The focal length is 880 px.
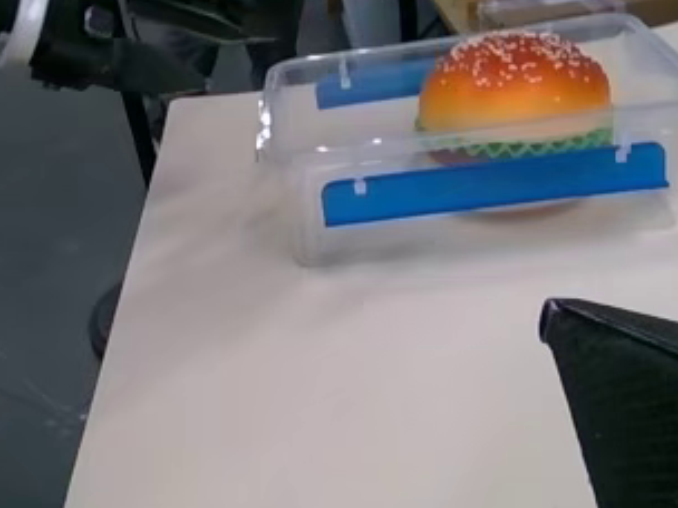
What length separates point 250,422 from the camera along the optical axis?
341 mm

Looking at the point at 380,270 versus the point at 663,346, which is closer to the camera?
the point at 663,346

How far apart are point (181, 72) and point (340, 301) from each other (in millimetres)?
131

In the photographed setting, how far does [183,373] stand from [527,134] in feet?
0.60

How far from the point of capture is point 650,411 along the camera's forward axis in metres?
0.09

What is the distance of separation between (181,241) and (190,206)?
0.04m

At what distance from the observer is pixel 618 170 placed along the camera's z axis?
1.344ft

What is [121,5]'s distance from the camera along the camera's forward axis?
39.1 centimetres

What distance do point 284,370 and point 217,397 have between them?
0.03 meters

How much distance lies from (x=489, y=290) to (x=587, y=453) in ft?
1.01

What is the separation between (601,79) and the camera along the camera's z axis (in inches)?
17.62

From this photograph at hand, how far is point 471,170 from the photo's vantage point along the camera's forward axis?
0.41 meters

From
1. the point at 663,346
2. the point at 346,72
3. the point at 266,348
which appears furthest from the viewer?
the point at 346,72

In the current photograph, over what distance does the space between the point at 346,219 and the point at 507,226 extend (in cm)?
8.8

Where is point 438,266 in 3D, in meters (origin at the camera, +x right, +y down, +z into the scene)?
(0.045, 0.006, 0.428)

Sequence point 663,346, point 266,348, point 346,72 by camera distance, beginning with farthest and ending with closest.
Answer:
point 346,72 > point 266,348 > point 663,346

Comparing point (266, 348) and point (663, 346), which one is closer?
point (663, 346)

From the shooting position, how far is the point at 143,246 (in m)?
0.47

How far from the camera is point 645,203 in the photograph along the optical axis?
43.0 cm

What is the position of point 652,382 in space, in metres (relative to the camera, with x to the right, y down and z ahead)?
(0.028, 0.012, 0.086)

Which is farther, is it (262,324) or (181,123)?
(181,123)

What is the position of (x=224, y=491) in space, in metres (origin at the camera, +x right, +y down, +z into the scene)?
(-0.041, 0.084, 0.310)

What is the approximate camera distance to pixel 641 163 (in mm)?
410
